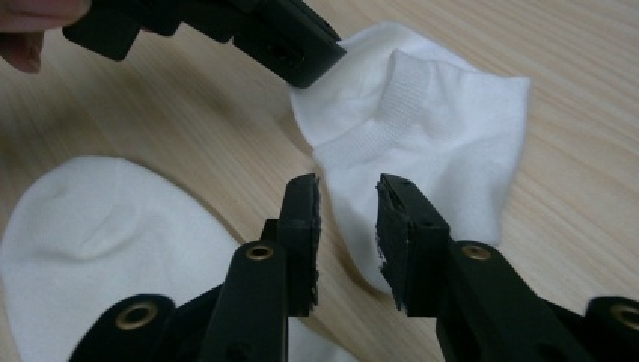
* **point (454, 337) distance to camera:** 6 cm
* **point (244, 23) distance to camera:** 11 cm
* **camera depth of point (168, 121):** 16 cm
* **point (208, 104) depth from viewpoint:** 16 cm
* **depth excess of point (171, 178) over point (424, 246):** 8 cm
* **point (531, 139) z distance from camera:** 14 cm
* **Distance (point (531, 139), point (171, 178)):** 16 cm
